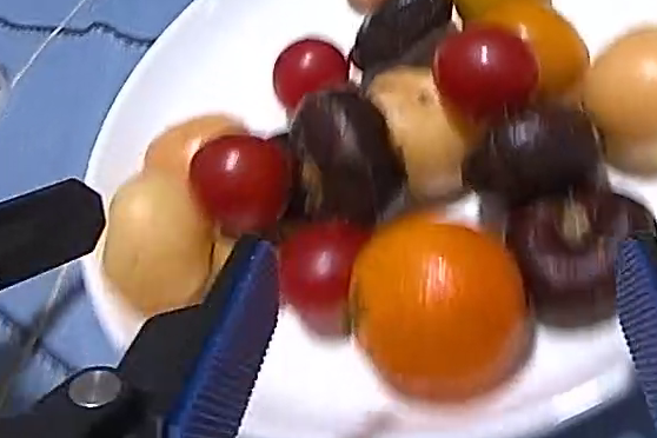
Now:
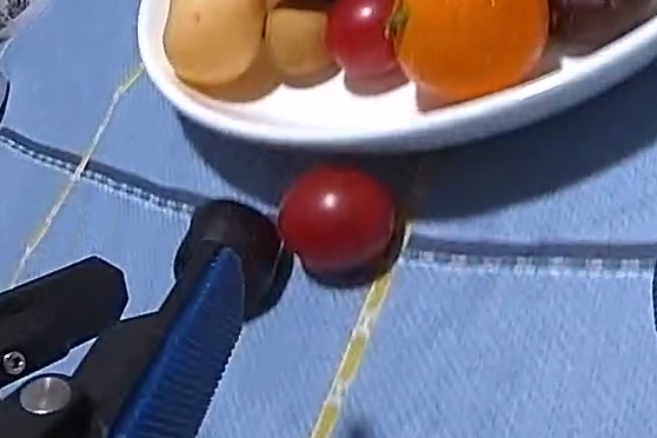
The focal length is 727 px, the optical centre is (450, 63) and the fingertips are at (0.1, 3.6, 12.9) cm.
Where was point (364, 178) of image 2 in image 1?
out of view
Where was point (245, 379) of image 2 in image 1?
out of view
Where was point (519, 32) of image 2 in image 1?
[490, 334]
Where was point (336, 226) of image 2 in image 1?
out of view
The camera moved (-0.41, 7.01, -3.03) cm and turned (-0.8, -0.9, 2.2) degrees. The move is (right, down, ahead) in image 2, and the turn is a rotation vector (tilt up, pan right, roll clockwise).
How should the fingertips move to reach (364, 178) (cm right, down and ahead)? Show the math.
Match in image 1: out of view, so can't triangulate
Depth ~ 19.0 cm
Right of the camera = (x - centre x) * depth / focal length = (364 - 450) * 19.0 / 727 = -2.2 cm
Down from the camera = (y - centre y) * depth / focal length = (178 - 63) * 19.0 / 727 = 3.0 cm
Offset = (right, down, depth) - fingertips = (-2.2, 3.0, 19.0) - (0.1, 3.6, 12.9) = (-2.3, -0.6, 6.1) cm
Between the fingers? no
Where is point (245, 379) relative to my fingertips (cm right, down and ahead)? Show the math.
Match in image 1: out of view, so can't triangulate
Depth ~ 18.1 cm
Right of the camera ~ -5.7 cm
Down from the camera ~ 8.7 cm
Offset = (right, down, depth) - fingertips = (-5.7, 8.7, 18.1) - (0.1, 3.6, 12.9) = (-5.8, 5.1, 5.2) cm
Between the fingers? no
